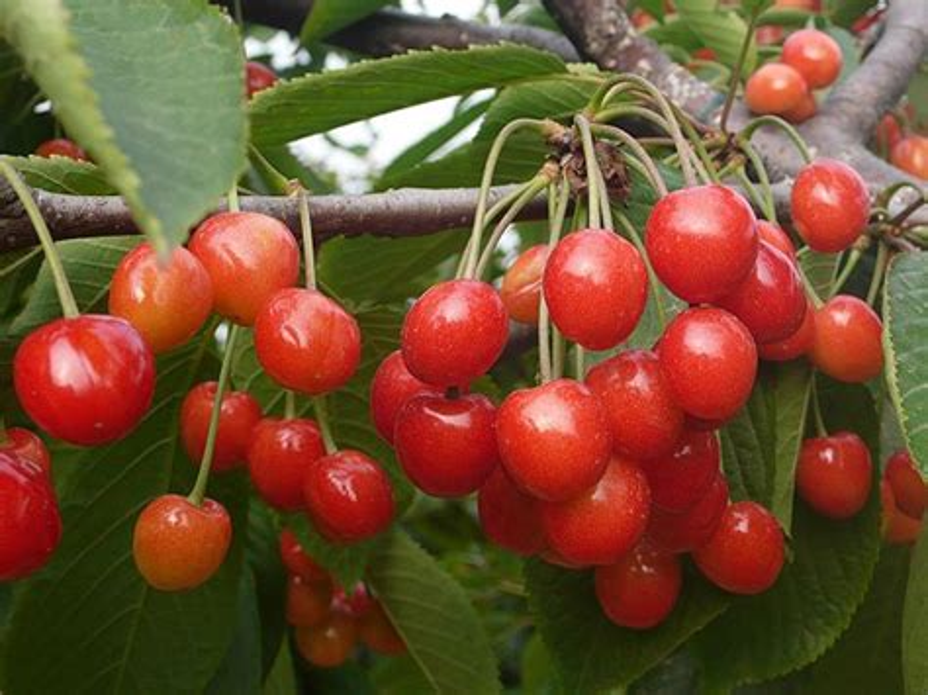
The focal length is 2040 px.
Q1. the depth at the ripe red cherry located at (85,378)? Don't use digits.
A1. thirty-two centimetres

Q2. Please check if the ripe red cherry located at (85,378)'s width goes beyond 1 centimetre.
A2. yes

